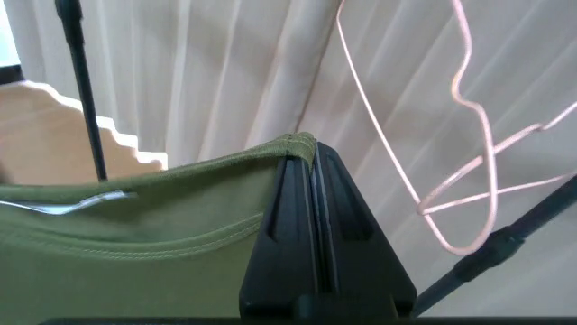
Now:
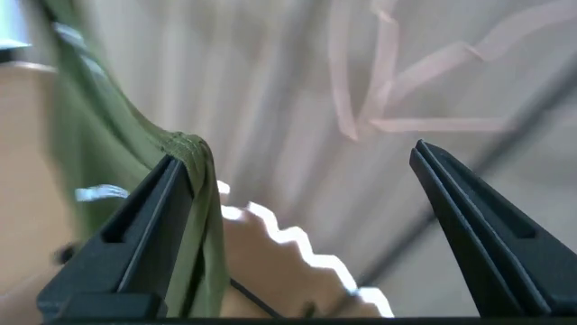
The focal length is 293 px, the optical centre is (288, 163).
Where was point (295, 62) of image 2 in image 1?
[301, 86]
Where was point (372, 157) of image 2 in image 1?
[383, 183]
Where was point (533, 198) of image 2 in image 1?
[555, 229]
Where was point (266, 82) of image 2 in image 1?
[271, 107]
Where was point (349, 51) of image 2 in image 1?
[358, 76]
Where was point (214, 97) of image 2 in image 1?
[216, 119]
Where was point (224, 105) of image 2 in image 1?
[226, 127]
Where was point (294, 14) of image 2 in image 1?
[300, 39]
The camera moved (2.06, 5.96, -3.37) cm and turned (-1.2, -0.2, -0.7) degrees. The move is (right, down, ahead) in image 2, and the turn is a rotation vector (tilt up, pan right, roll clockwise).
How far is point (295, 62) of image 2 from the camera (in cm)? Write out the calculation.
Same point in image 1: (301, 86)
Lens distortion: small
Without the rotation = (301, 86) rotated by (1.2, 0.2, 0.7) degrees = (303, 80)
Shift in y = 80 - 62 = 18 px
Pixels from centre = 80 - 163 = -83 px
Depth = (focal length · move down - pixels from centre · move ahead) / shift = (293 · 5.96 - (-83) · (-3.37)) / 18 = (1746.28 - 279.71) / 18 = 1466.57 / 18 = 81.5 cm
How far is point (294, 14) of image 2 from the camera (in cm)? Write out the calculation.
Same point in image 1: (300, 39)
Lens distortion: small
Without the rotation = (300, 39) rotated by (1.2, 0.2, 0.7) degrees = (303, 32)
Shift in y = 32 - 14 = 18 px
Pixels from centre = 32 - 163 = -131 px
Depth = (focal length · move down - pixels from centre · move ahead) / shift = (293 · 5.96 - (-131) · (-3.37)) / 18 = (1746.28 - 441.47) / 18 = 1304.81 / 18 = 72.5 cm
